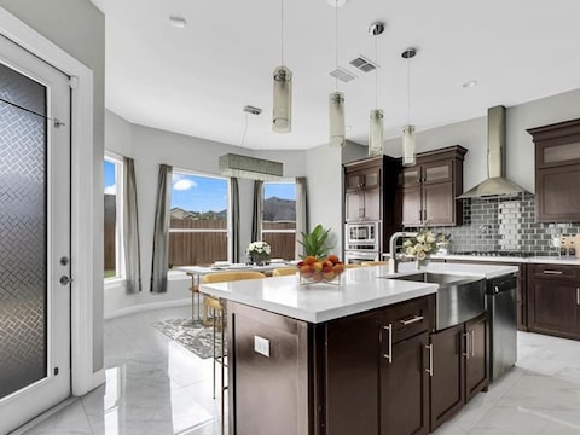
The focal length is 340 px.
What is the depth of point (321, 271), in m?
1.77
